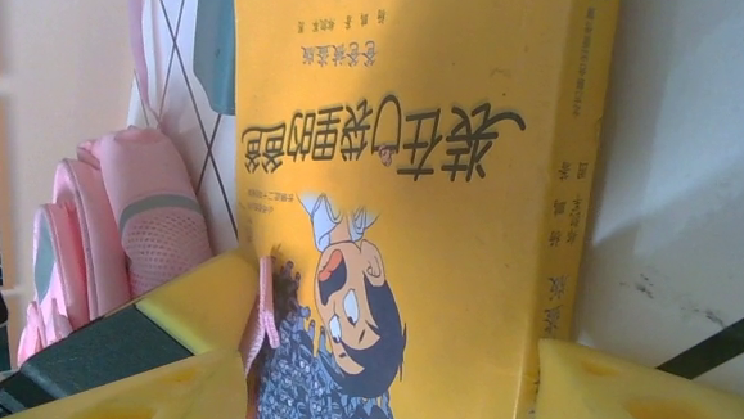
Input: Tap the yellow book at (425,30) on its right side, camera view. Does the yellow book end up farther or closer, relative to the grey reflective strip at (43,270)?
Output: closer
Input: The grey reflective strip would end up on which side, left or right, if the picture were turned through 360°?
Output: left
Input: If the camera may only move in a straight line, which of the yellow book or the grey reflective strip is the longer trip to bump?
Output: the grey reflective strip
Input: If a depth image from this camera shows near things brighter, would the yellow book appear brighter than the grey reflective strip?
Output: yes
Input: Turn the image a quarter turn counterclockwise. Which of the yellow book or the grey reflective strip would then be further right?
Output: the grey reflective strip
